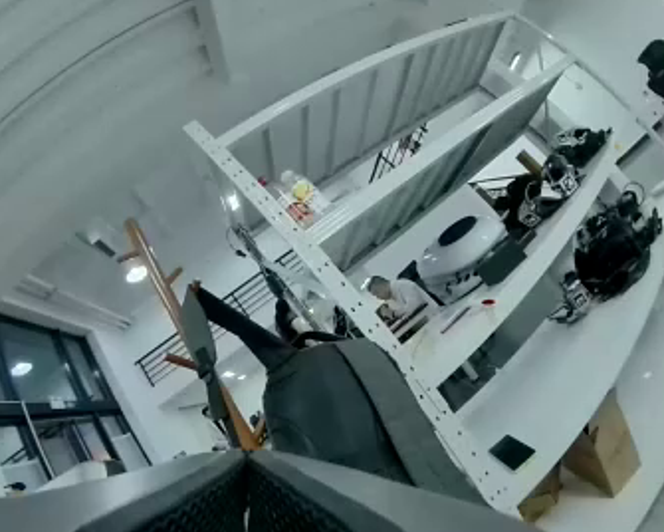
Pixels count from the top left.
depth at the spot at pixel (36, 364): 3.20 m
straight-line distance the spot at pixel (54, 282) to the spot at pixel (0, 102): 4.52 m
line length the spot at pixel (258, 173) to the spot at pixel (36, 364): 5.34 m
